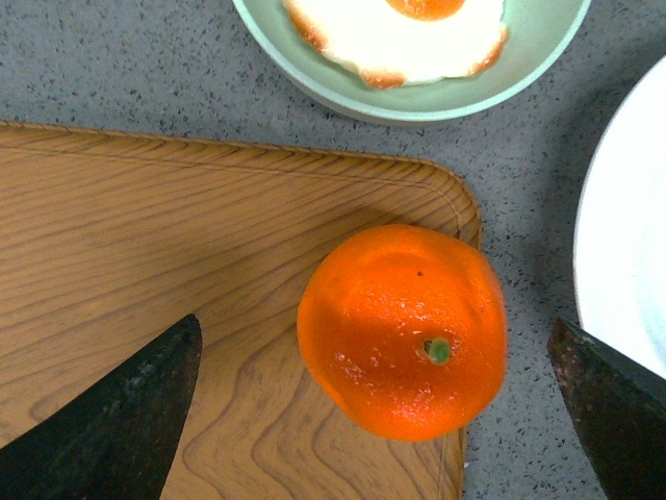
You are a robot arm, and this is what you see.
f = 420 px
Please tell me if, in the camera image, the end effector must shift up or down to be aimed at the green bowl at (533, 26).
up
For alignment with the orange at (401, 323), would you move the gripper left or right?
right
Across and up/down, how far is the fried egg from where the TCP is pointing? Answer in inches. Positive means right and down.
(+0.7, -2.3)
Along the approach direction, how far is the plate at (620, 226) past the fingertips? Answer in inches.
3.1
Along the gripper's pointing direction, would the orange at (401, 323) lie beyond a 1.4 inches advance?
No
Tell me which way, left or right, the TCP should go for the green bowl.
right
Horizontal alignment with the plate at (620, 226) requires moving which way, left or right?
right
